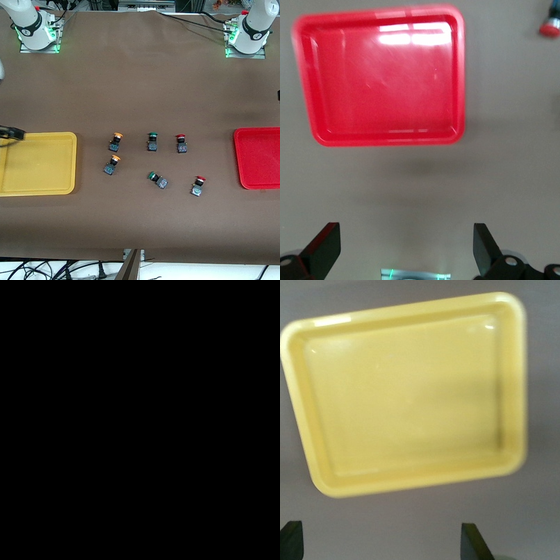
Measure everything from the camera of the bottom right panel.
<question>How wide does the yellow tray at column 408, row 394 measure, in centimetres? A rough figure will do. Tell me briefly.</question>
<answer>About 34 cm across.</answer>
